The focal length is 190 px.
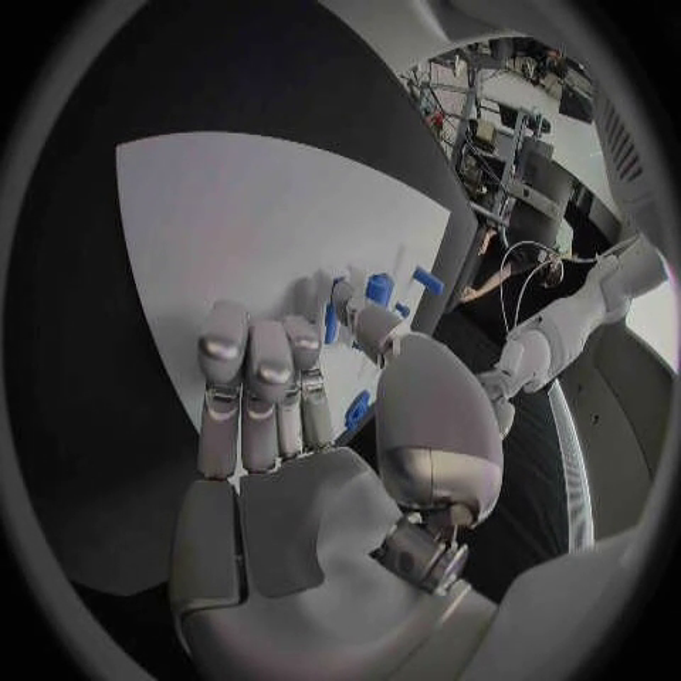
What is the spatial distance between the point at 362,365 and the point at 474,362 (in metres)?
2.03

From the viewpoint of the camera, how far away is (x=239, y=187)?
0.07 meters

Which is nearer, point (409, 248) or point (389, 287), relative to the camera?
point (389, 287)

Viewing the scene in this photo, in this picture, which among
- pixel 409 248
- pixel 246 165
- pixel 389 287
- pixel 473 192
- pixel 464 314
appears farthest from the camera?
pixel 464 314

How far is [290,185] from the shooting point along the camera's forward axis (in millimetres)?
90

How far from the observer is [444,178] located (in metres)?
0.20

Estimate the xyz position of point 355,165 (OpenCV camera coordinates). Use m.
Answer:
(0.014, -0.097, 0.110)

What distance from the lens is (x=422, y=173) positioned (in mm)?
167

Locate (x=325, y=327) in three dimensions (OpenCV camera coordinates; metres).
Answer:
(-0.009, -0.009, 0.169)

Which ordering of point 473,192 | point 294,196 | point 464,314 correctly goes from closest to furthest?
point 294,196, point 473,192, point 464,314

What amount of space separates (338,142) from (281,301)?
9.3 centimetres

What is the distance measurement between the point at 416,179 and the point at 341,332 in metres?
0.16

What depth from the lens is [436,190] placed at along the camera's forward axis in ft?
0.67

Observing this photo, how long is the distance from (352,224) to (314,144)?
0.192ft

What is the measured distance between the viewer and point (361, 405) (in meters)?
0.35

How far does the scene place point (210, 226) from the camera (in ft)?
0.24

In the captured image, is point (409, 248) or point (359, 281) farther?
point (409, 248)

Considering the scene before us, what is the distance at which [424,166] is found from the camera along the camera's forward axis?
16.4 cm

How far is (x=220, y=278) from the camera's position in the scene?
8.9cm

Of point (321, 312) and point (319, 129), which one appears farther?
point (321, 312)

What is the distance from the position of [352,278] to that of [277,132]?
0.364 ft

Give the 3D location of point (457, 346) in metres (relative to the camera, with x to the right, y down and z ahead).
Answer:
(1.298, 0.064, 1.777)
